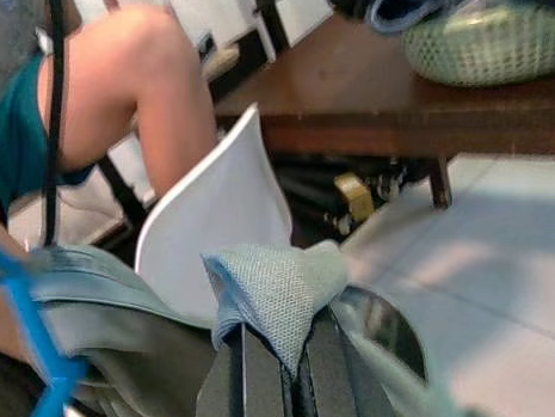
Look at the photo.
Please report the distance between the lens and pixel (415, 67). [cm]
roughly 62.4 cm
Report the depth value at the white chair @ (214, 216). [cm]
roughly 58.3 cm
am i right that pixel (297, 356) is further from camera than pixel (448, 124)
nope
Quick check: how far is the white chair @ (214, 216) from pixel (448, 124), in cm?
roughly 28.9 cm
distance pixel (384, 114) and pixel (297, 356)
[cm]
roughly 57.1 cm
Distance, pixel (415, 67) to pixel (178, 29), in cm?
roughly 30.3 cm
